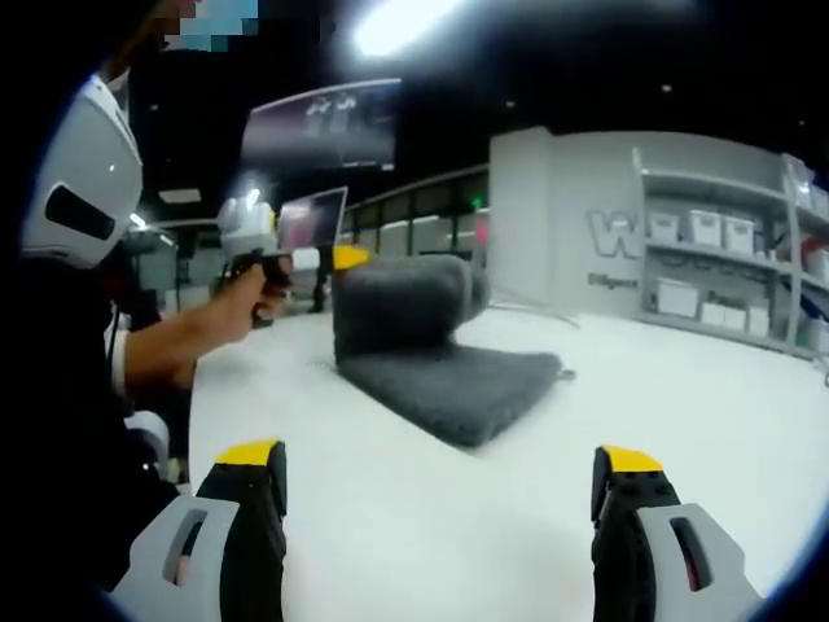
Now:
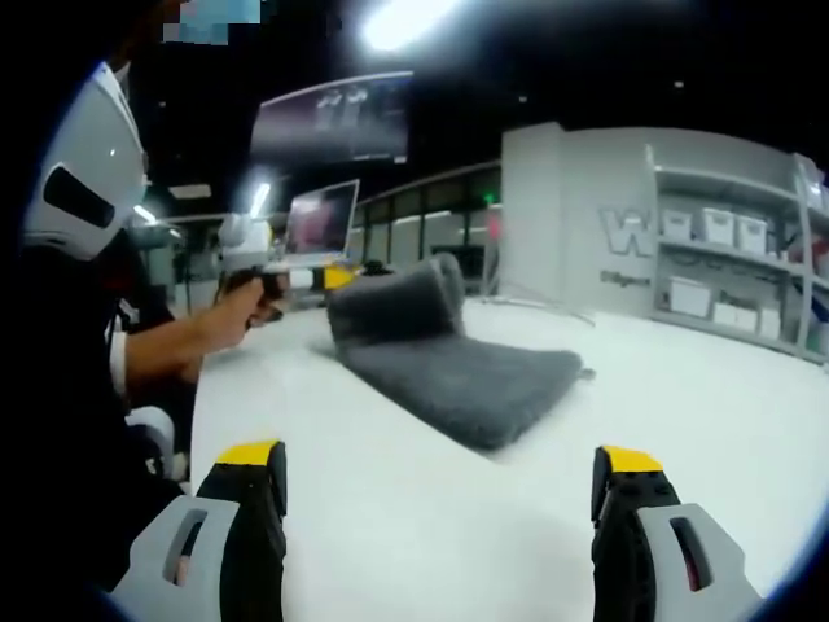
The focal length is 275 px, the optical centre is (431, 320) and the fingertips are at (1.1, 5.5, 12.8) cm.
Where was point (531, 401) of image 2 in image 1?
[510, 400]
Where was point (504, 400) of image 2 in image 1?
[483, 399]
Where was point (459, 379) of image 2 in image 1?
[441, 380]
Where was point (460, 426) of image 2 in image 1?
[443, 425]
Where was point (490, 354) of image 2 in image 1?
[472, 357]
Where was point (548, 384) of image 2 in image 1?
[527, 384]
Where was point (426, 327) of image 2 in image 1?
[416, 327]
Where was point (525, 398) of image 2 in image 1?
[503, 398]
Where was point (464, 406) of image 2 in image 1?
[445, 405]
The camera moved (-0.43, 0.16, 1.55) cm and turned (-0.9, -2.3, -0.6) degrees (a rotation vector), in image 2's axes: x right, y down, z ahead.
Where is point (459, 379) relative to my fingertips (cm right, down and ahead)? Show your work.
In image 1: (441, 380)
Lens distortion: small
With the camera's turn undone = (441, 380) rotated by (0.9, 2.3, 0.6) degrees = (451, 376)
Disparity in x = 451 - 459 = -8 px, too small to triangulate
Depth ≈ 24.8 cm
Right of the camera = (x - centre x) · depth / focal length = (459 - 431) · 24.8 / 275 = 2.5 cm
Down from the camera = (y - centre y) · depth / focal length = (379 - 320) · 24.8 / 275 = 5.3 cm
From the fingertips = (right, down, depth) - fingertips = (2.5, 5.3, 24.8) - (1.1, 5.5, 12.8) = (1.4, -0.2, 12.0) cm
Between the fingers? no
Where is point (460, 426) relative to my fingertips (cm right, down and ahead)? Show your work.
In image 1: (443, 425)
Lens distortion: small
With the camera's turn undone = (443, 425) rotated by (0.9, 2.3, 0.6) degrees = (453, 421)
Disparity in x = 453 - 460 = -7 px, too small to triangulate
Depth ≈ 19.0 cm
Right of the camera ≈ 2.2 cm
Down from the camera ≈ 7.8 cm
From the fingertips = (right, down, depth) - fingertips = (2.2, 7.8, 19.0) - (1.1, 5.5, 12.8) = (1.1, 2.3, 6.2) cm
Between the fingers? no
